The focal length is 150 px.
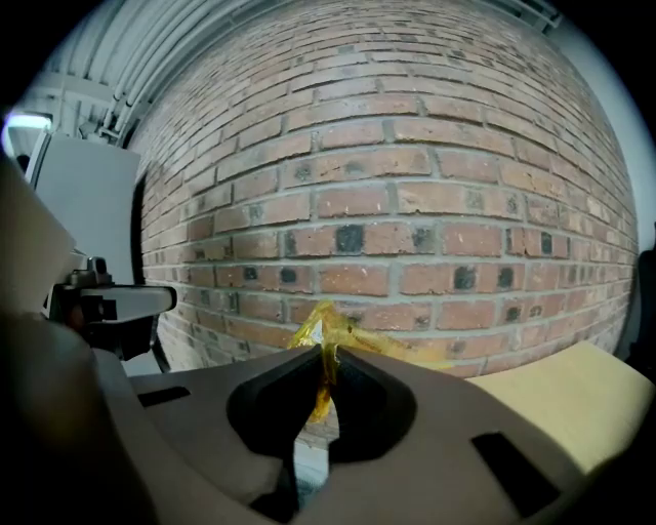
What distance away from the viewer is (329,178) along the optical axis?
0.221 m

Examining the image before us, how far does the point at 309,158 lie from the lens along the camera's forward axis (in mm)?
225

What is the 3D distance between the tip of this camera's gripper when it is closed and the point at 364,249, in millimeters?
151

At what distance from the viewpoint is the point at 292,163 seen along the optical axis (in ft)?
0.764

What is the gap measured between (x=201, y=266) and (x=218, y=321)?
0.475ft

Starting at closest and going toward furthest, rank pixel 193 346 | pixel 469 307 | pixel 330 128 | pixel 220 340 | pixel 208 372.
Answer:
pixel 208 372 < pixel 469 307 < pixel 330 128 < pixel 220 340 < pixel 193 346

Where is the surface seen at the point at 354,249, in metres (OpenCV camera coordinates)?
(0.039, -0.026, 0.225)

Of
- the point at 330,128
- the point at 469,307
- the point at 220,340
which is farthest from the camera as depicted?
the point at 220,340

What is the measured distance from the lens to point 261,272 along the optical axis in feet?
0.892

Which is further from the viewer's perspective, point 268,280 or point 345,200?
point 268,280

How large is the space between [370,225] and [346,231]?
3.6cm

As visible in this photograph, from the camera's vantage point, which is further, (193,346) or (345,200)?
(193,346)

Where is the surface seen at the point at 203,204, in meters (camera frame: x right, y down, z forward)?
(-0.302, -0.152, 0.301)

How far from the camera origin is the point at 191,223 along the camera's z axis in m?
0.321

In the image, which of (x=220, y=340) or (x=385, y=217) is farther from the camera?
(x=220, y=340)

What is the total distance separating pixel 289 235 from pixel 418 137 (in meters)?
0.261

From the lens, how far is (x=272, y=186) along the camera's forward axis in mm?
247

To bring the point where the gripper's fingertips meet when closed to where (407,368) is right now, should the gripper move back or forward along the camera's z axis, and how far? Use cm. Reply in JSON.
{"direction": "back", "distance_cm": 4.1}

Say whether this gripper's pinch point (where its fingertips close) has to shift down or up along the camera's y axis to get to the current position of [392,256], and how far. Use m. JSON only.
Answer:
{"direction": "up", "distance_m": 0.068}

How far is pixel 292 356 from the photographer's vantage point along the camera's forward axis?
8.2 cm

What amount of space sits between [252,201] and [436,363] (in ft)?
1.442

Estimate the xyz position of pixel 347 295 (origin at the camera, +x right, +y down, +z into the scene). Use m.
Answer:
(0.031, 0.044, 0.235)

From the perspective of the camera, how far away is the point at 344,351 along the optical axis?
96 mm

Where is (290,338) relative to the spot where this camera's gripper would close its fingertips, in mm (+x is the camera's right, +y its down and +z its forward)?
(-63, 82, 165)

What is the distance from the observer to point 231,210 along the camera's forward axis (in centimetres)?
27.8

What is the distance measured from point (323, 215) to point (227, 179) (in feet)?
0.795

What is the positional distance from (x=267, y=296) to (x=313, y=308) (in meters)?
0.093
